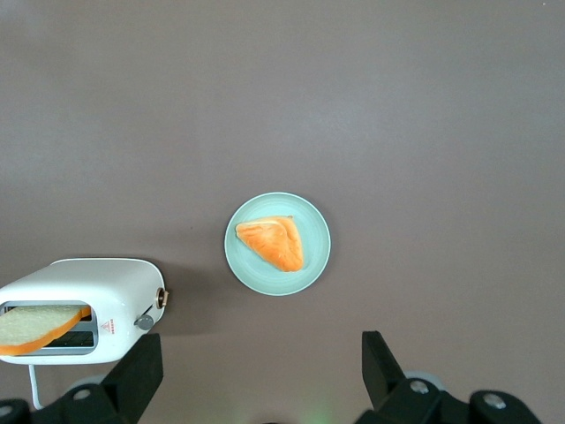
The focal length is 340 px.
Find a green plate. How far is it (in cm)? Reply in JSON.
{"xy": [256, 273], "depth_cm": 66.0}
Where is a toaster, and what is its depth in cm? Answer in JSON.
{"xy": [124, 293], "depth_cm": 52.0}
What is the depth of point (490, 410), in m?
0.085
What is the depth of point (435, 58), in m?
0.625
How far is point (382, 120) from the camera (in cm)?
63.8
